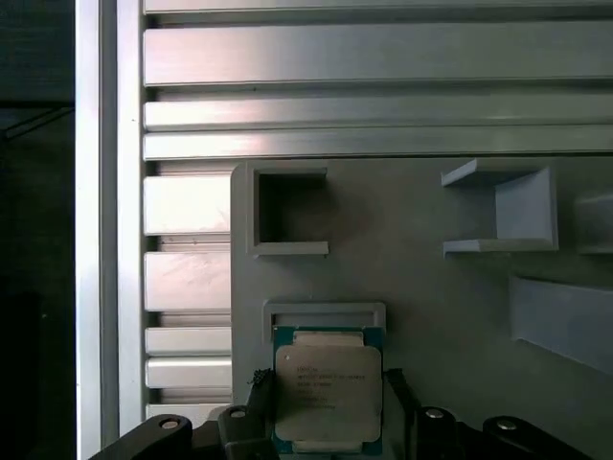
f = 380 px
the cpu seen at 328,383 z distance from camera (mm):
150
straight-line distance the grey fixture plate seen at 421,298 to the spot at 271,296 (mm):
76
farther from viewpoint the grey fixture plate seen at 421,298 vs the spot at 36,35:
spot at 36,35
